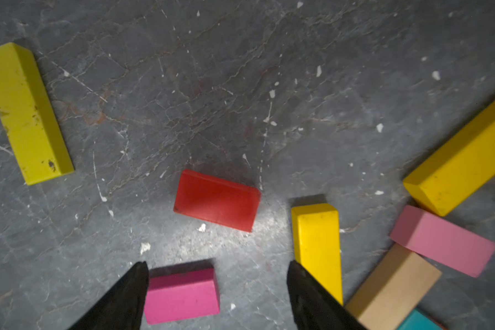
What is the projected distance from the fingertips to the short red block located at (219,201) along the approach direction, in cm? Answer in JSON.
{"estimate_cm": 4.8}
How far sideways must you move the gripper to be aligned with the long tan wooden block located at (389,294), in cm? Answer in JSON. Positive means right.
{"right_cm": 12.9}
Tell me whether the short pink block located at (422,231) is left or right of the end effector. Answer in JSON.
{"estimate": "right"}
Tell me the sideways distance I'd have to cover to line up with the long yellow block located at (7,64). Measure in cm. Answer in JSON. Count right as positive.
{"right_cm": -14.6}
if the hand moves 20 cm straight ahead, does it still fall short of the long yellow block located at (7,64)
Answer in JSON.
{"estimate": false}
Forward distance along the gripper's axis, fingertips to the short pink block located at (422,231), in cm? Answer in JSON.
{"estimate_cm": 4.1}
